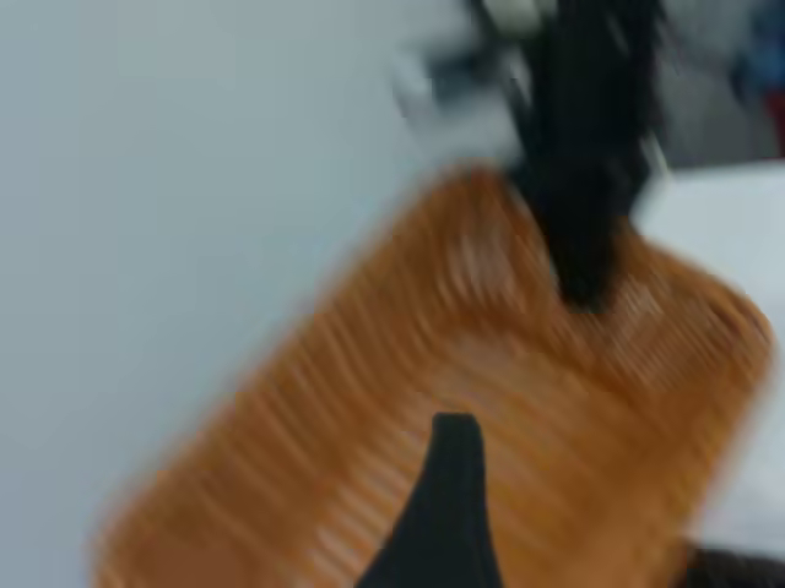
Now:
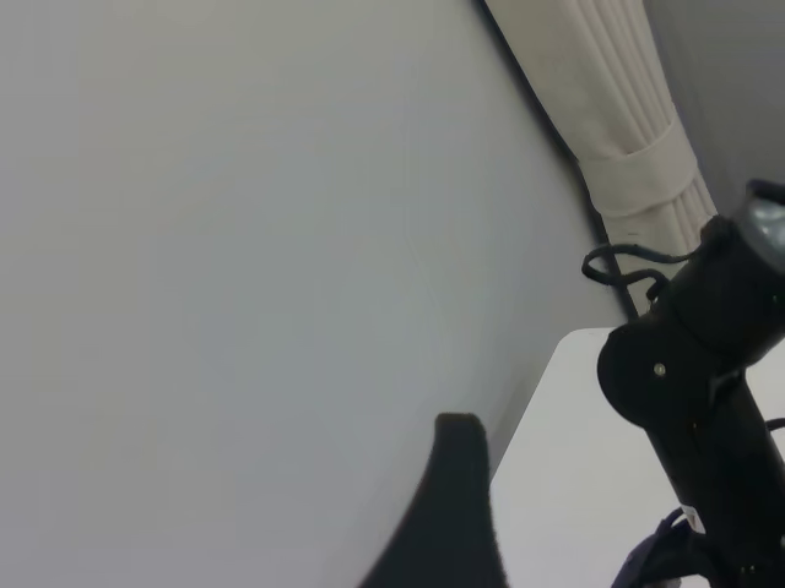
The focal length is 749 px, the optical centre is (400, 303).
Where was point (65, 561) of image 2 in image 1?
out of view
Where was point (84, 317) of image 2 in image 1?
out of view
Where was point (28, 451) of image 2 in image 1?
out of view
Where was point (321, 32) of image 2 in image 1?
out of view
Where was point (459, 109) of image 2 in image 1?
out of view
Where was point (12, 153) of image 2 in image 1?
out of view
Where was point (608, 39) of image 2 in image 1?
out of view
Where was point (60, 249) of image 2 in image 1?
out of view
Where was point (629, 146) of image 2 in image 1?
out of view
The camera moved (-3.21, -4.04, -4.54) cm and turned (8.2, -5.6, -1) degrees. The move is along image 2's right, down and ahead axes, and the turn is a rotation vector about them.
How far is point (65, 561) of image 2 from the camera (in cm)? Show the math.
Match in image 1: out of view, so can't triangulate
Estimated depth ≈ 55.6 cm
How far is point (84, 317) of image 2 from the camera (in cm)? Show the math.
Match in image 1: out of view, so can't triangulate
Estimated depth ≈ 56.5 cm
